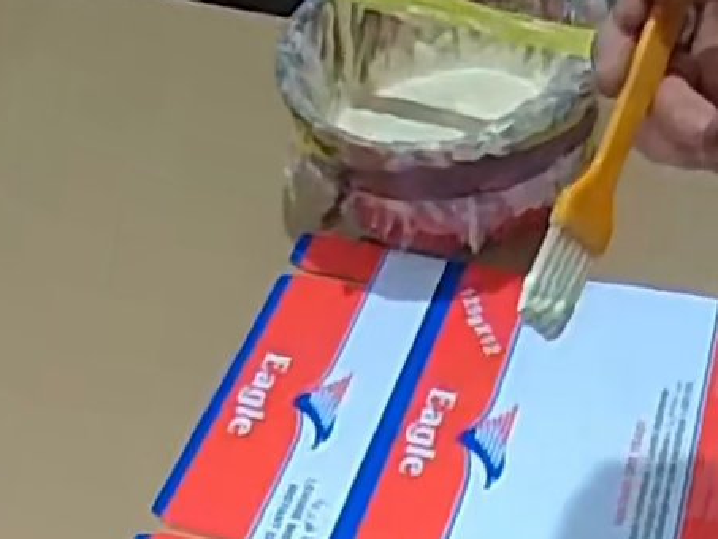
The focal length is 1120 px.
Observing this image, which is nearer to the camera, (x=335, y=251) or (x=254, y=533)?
(x=254, y=533)

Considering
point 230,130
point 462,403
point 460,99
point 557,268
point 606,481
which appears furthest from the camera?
point 230,130

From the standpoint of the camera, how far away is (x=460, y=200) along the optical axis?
596mm

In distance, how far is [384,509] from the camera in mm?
527

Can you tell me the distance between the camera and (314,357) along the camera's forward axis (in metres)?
0.598

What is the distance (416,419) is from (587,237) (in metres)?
0.249

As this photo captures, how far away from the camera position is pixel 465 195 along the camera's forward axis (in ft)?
1.941

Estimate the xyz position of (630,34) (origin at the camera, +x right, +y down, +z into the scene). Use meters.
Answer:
(0.082, -0.071, 0.338)

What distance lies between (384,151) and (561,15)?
169 millimetres

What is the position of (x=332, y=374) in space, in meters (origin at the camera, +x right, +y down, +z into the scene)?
(-0.014, 0.056, 0.588)

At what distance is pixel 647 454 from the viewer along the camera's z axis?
514 mm

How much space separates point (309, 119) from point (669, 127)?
0.292 meters

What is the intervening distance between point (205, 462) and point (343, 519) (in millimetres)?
77

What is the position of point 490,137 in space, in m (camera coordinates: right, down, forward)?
(0.065, -0.065, 0.551)

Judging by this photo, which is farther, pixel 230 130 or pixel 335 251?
pixel 230 130

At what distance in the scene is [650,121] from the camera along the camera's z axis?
33.2cm

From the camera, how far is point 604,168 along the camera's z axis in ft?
1.053

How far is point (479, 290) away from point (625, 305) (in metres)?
0.082

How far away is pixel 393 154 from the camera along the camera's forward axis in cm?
56.5

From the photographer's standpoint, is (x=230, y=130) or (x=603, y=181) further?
(x=230, y=130)

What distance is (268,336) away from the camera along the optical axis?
609 mm

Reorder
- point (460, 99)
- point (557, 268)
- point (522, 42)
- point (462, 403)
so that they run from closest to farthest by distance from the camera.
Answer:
point (557, 268) < point (462, 403) < point (522, 42) < point (460, 99)

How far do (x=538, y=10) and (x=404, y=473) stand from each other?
11.82 inches
